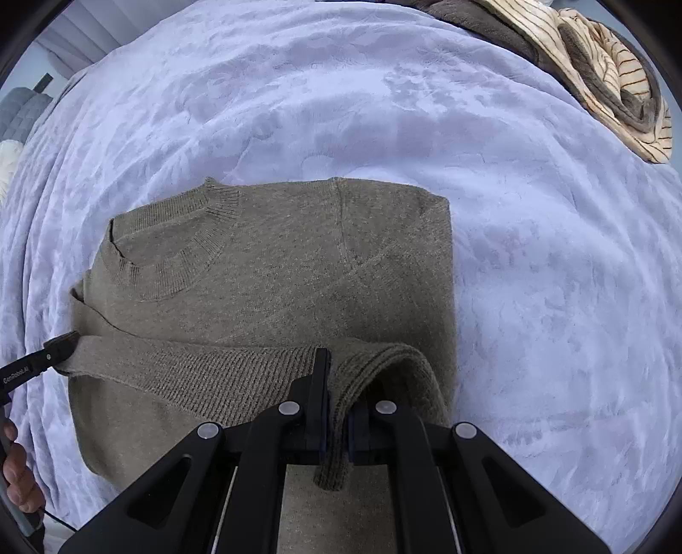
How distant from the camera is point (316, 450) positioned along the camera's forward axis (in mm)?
65

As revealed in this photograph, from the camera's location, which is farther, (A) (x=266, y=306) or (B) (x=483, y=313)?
(A) (x=266, y=306)

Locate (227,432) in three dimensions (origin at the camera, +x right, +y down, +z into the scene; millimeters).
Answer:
(-35, 46, 71)

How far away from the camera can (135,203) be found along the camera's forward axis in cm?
19.5

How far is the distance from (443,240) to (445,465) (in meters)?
0.115

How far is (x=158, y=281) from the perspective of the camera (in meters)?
0.183

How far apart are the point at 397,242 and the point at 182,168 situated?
0.192 m

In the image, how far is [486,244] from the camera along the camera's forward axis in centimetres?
14.3

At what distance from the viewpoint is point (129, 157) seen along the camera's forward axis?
0.219 m

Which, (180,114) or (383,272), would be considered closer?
(383,272)

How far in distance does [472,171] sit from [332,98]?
123 millimetres

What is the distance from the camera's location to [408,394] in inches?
4.30

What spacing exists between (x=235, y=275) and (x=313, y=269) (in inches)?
2.24

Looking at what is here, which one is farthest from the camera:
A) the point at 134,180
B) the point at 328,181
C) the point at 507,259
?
the point at 134,180

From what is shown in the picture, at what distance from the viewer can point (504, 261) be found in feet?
0.465

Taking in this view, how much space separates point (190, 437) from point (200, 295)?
136 millimetres

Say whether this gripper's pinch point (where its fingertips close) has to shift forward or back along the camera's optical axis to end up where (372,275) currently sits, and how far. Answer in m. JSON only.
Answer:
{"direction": "forward", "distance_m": 0.024}

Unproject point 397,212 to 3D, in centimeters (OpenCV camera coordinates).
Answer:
(3.8, -4.7, 15.2)

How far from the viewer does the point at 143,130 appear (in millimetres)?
236

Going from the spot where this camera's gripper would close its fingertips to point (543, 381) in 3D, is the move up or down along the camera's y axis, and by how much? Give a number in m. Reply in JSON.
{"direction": "down", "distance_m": 0.028}

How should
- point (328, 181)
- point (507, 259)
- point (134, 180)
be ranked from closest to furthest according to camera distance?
1. point (507, 259)
2. point (328, 181)
3. point (134, 180)

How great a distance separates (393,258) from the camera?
5.86 inches

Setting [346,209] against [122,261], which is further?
[122,261]

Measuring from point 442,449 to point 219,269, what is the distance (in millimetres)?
174

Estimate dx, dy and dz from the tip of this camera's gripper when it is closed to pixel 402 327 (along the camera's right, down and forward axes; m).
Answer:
(0.037, -0.015, 0.015)

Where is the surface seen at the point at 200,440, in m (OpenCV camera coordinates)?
(-0.040, 0.045, 0.061)

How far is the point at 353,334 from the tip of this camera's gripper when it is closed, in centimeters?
3.0
